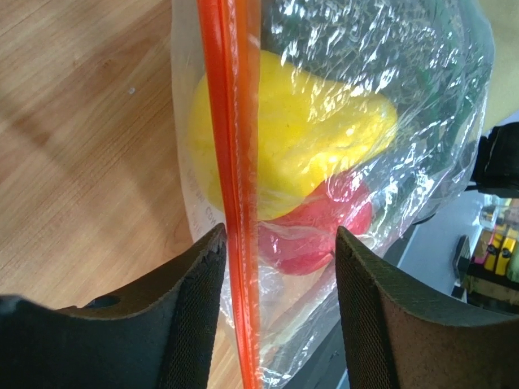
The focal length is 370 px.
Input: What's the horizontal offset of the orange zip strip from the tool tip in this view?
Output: left: 0.014 m
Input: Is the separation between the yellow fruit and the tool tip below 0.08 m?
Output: yes
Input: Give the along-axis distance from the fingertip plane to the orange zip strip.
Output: around 0.017 m
